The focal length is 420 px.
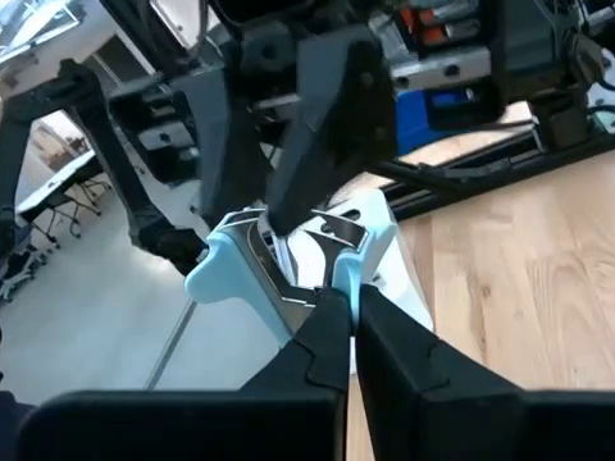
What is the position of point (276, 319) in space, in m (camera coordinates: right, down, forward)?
(-0.009, 0.026, 0.122)

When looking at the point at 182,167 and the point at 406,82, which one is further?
the point at 182,167

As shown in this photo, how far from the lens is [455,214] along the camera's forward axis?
51.8cm

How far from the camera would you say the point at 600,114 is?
0.46 m

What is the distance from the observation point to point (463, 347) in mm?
380

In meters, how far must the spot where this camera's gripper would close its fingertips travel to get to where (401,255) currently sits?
0.30

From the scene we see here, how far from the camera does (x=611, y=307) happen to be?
331 mm

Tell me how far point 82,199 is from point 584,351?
5.91 m

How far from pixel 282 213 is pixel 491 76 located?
10.2 cm

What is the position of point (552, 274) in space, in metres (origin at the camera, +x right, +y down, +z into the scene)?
(0.228, 0.041, 0.382)

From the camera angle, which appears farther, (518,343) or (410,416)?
(518,343)

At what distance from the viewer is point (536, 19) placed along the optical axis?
0.39 metres

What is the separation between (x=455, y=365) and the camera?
6.4 cm

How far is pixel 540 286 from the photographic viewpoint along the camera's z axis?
381mm

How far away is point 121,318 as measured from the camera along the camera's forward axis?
303.9 centimetres

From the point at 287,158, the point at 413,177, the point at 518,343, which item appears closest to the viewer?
the point at 287,158

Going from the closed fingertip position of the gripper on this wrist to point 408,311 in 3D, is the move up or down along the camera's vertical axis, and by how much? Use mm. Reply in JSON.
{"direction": "down", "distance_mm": 54}

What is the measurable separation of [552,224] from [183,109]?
15.32 inches

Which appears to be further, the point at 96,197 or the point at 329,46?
the point at 96,197

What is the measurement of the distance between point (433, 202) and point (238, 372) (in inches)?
60.71

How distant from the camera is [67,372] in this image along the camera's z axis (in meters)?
2.89

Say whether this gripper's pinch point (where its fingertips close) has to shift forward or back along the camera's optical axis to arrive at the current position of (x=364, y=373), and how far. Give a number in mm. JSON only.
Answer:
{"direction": "back", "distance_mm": 22}

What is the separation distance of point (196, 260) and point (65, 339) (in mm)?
3239

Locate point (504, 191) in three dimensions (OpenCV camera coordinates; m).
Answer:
(0.237, -0.047, 0.497)

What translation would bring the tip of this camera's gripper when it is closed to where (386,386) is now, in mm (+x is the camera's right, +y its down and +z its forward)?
(3, 8, -37)

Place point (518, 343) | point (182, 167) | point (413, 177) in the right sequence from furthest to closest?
point (413, 177) > point (518, 343) > point (182, 167)

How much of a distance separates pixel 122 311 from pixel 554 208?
320.2cm
